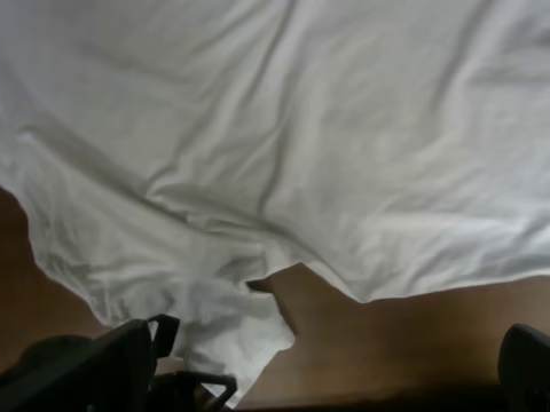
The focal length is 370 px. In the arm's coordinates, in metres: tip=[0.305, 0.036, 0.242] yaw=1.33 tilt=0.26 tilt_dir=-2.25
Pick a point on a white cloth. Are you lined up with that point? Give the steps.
White cloth: pixel (221, 141)
Going straight down, the gripper lands at: (396, 158)
Gap right in the image ≈ -0.169 m
Gap up in the image ≈ 0.008 m
Image right, in the arm's axes = (cos(yaw), sin(yaw)) = (cos(1.33), sin(1.33)) = (0.238, 0.971)
Image up, in the arm's axes = (-sin(yaw), cos(yaw)) = (-0.971, 0.238)
Move = gap right * image right + gap up * image up = -0.169 * (0.238, 0.971) + 0.008 * (-0.971, 0.238) = (-0.048, -0.162) m
New position = tip + move = (0.305, 0.036) + (-0.048, -0.162) = (0.257, -0.126) m
Length of the move = sqrt((-0.048)^2 + (-0.162)^2) = 0.169 m
Lined up (within 0.02 m)? 0.169 >= 0.02, so no
